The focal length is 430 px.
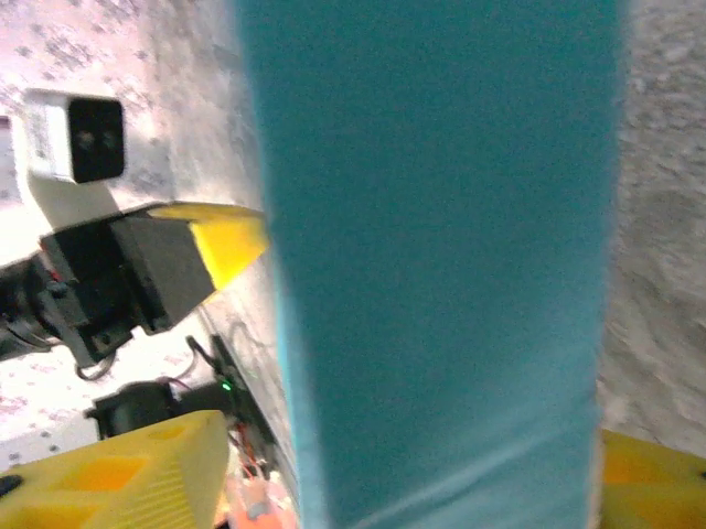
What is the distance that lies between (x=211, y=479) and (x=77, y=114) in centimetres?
19.9

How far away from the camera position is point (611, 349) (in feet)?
0.359

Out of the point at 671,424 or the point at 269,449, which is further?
the point at 269,449

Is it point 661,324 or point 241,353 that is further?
point 241,353

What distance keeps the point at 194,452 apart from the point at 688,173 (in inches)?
4.36

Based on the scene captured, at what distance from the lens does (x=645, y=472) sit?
2.58 inches

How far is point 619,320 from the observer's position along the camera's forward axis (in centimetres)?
10.6

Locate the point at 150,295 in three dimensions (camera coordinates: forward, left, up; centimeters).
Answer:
(22.4, 10.6, -1.6)

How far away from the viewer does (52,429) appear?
420 mm

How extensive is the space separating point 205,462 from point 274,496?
0.466 metres

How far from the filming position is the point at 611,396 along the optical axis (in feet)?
0.367

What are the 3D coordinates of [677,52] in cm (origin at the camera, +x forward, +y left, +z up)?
(8.5, -6.4, 4.2)

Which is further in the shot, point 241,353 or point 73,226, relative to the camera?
point 241,353

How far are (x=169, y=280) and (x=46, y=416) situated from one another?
638mm

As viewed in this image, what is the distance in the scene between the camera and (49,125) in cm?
20.3

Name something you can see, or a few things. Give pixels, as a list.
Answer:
- blue panel (441, 243)

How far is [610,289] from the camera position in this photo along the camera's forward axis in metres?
0.107

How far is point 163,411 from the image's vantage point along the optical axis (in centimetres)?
45.5
